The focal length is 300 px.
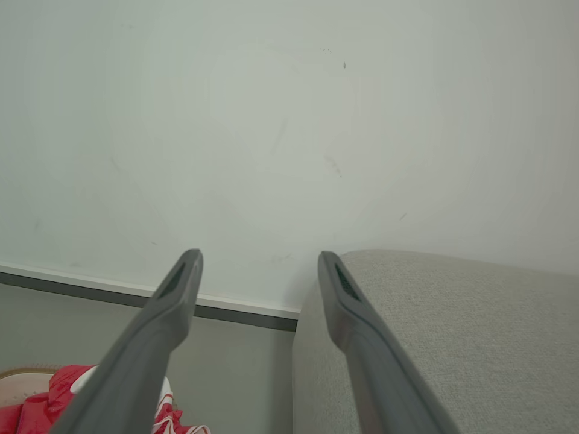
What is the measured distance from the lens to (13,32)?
47.0cm

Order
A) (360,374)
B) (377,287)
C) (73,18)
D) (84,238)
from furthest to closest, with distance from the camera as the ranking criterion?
1. (84,238)
2. (73,18)
3. (377,287)
4. (360,374)

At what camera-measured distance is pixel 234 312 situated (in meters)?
0.72

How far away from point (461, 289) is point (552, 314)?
0.329ft

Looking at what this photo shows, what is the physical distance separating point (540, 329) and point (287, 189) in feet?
1.41

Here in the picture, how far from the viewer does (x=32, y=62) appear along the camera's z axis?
49.1 centimetres

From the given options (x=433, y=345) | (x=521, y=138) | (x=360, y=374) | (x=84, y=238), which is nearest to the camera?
(x=360, y=374)

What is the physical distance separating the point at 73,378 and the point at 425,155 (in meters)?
0.69

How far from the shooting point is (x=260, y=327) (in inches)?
28.88

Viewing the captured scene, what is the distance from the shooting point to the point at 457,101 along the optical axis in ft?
1.73

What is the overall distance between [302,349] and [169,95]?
49.4 cm

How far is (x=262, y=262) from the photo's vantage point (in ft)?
2.18

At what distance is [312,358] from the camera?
38.5 cm

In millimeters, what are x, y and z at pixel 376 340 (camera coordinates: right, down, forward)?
(21, 30, 70)

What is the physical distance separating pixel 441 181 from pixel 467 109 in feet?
0.42

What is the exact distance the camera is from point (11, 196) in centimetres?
59.2

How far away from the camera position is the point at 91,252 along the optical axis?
0.65 m

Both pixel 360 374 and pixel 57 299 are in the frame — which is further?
pixel 57 299

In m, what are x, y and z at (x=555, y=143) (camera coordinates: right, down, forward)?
(0.477, -0.132, 0.555)

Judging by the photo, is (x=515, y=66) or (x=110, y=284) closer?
(x=515, y=66)

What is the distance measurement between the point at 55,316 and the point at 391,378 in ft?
2.77

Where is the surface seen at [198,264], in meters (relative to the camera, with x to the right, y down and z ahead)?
(-0.031, 0.016, 0.096)
